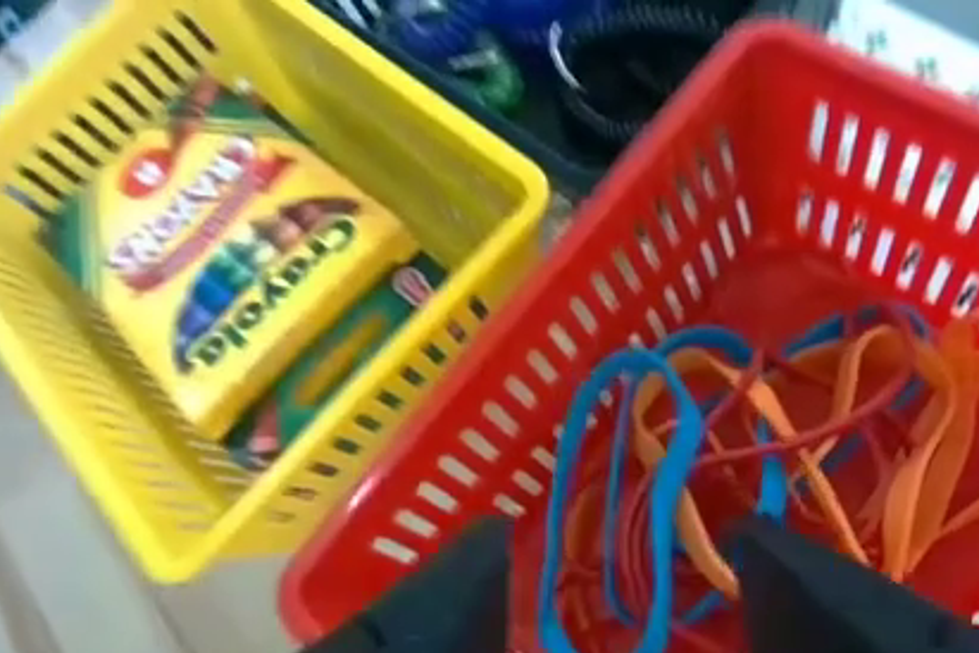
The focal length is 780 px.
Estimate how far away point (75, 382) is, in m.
0.184
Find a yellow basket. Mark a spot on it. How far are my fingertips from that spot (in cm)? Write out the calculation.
Where the fingertips would meet: at (643, 557), depth ≈ 10.9 cm
Yellow basket: at (444, 144), depth ≈ 17.4 cm
Ahead = object depth − fingertip depth = 17.4 − 10.9 = 6.5 cm
Right of the fingertips ≈ -3.8 cm
Down from the fingertips ≈ -8.2 cm
Distance = √(ahead² + right² + down²) = √(6.5² + (-3.8)² + (-8.2)²) = 11.1 cm
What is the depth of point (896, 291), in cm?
18.3
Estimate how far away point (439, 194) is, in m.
0.193
